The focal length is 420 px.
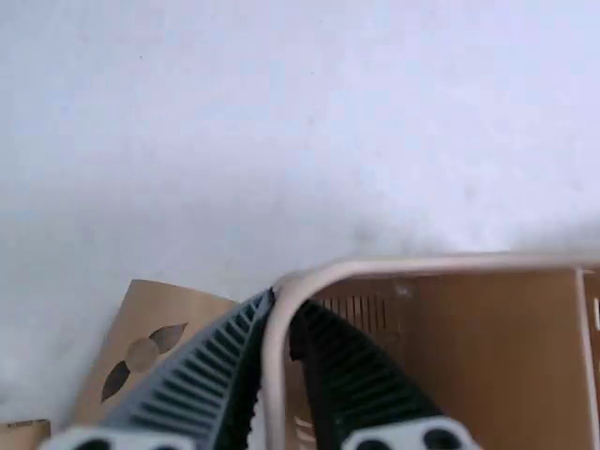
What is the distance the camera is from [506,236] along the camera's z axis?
227mm

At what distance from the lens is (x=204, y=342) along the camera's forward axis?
102mm

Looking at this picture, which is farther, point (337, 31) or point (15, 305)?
point (337, 31)

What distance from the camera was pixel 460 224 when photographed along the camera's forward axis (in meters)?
0.23

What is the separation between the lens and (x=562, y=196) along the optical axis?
0.23 metres

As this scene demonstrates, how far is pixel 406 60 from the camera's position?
23.4 cm

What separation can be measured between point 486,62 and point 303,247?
14.6cm

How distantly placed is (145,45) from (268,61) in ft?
0.21

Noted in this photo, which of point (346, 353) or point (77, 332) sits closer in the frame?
point (346, 353)

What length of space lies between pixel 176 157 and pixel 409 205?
0.409 feet

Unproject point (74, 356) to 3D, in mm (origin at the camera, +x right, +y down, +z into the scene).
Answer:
(-108, 63, 205)

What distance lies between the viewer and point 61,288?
0.21 meters

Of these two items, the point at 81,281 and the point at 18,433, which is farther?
the point at 81,281

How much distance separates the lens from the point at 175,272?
21.4 centimetres

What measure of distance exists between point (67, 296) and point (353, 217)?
0.486ft

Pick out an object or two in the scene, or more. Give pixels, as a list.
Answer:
- paper cup (154, 341)

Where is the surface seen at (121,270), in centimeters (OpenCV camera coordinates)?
(-8.9, 2.2, 21.2)

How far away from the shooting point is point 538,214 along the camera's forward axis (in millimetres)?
229
